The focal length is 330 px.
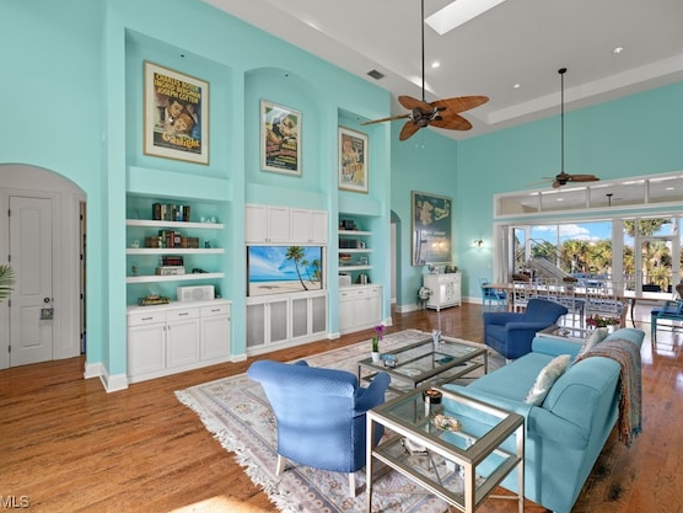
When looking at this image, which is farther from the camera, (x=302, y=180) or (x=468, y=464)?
(x=302, y=180)

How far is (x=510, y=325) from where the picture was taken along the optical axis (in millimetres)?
4316

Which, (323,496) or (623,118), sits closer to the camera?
(323,496)

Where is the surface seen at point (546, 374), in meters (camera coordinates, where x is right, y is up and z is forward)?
(1.33, -0.77, 2.15)

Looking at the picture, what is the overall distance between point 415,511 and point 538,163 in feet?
29.8

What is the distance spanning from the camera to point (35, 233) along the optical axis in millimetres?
4423

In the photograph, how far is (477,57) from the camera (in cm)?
616

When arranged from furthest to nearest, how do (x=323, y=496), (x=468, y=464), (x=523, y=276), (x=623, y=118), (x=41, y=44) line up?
(x=523, y=276), (x=623, y=118), (x=41, y=44), (x=323, y=496), (x=468, y=464)

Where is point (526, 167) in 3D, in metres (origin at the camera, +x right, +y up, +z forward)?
(4.99, 2.39, 8.88)

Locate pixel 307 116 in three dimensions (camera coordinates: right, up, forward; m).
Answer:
(-0.61, 2.52, 5.88)

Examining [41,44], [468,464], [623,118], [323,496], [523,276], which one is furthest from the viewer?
[523,276]

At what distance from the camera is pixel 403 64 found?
6317 millimetres

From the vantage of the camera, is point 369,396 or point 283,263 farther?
point 283,263

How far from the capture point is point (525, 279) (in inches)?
357

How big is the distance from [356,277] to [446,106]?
14.1ft

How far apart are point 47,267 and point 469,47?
7575 millimetres

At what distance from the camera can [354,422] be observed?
6.78 feet

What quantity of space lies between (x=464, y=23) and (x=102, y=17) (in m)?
5.07

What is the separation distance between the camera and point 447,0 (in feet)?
15.6

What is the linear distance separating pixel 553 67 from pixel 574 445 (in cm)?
736

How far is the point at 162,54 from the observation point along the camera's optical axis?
4.33 m

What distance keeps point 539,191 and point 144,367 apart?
9561 mm

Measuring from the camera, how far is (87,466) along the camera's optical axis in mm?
2410
